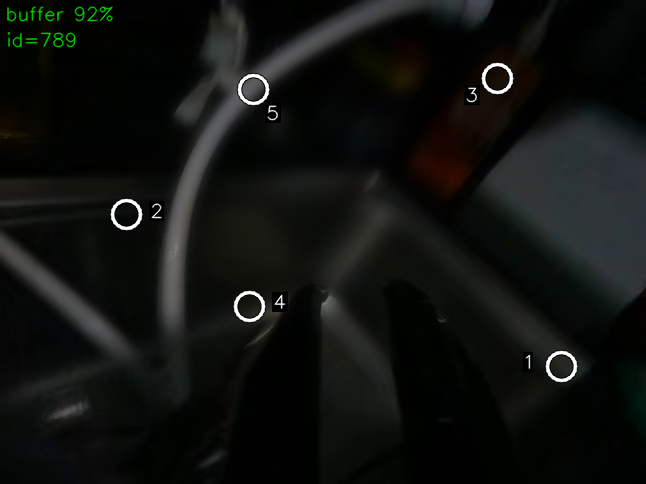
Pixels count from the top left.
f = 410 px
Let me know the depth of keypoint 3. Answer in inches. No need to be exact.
22 in
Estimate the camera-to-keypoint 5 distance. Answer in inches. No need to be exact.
11 in
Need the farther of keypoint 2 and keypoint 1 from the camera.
Keypoint 1
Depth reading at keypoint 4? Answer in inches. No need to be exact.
20 in
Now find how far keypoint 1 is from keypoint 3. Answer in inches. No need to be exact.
15 in
